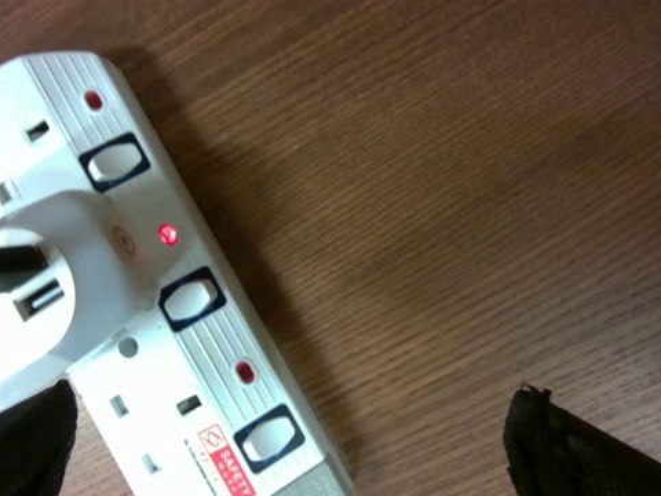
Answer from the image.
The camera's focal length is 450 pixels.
1. Along the hand's own axes, what displacement gets it to the red light @ (168, 236)? I need it in cm. Roughly is fine.
Looks like 4cm to the left, 1cm up and 7cm forward.
